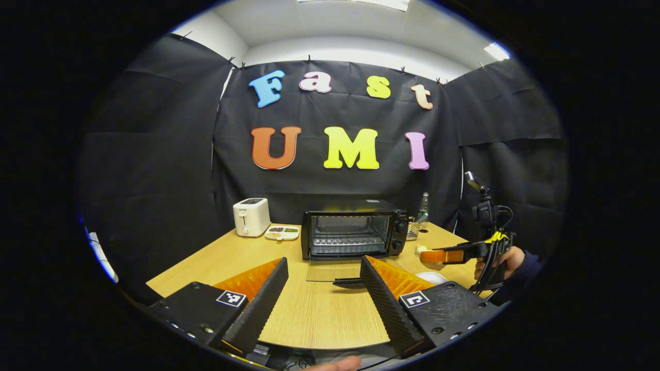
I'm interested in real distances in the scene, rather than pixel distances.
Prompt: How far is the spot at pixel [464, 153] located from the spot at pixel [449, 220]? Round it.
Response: 58cm

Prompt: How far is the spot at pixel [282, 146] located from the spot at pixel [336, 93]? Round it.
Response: 56cm

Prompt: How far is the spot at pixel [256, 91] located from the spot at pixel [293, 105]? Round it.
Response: 31cm

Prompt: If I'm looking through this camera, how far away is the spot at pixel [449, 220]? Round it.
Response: 92cm

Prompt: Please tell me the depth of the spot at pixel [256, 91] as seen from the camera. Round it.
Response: 86cm

